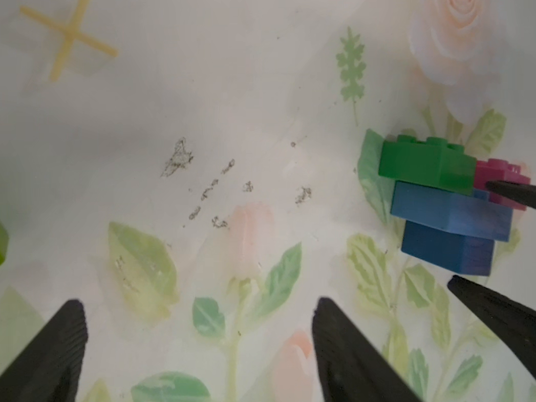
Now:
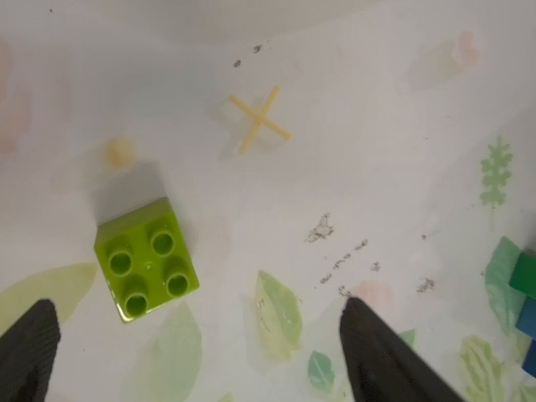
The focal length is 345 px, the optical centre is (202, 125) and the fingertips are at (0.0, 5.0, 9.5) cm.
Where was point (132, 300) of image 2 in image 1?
out of view
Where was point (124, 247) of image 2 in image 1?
out of view
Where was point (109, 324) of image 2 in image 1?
out of view
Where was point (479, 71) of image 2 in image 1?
out of view
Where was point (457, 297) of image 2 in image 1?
[335, 199]
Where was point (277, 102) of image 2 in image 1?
[90, 10]
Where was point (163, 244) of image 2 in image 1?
out of view
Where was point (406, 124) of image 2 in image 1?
[254, 23]
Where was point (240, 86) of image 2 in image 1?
out of view
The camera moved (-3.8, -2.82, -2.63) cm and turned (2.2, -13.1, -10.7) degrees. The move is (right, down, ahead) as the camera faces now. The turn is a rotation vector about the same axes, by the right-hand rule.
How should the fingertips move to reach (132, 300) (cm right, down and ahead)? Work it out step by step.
Same point in image 1: out of view, so can't triangulate
Depth by eye: about 12.8 cm
Right of the camera: about -2.6 cm
Down from the camera: about 6.1 cm
Offset = (right, down, depth) - fingertips = (-2.6, 6.1, 12.8) - (0.0, 5.0, 9.5) = (-2.6, 1.1, 3.3) cm
Between the fingers? no
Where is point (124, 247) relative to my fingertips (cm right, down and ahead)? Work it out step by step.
Same point in image 1: out of view, so can't triangulate
Depth by eye: about 12.4 cm
Right of the camera: about -2.8 cm
Down from the camera: about 4.1 cm
Offset = (right, down, depth) - fingertips = (-2.8, 4.1, 12.4) - (0.0, 5.0, 9.5) = (-2.8, -0.9, 2.9) cm
Between the fingers? no
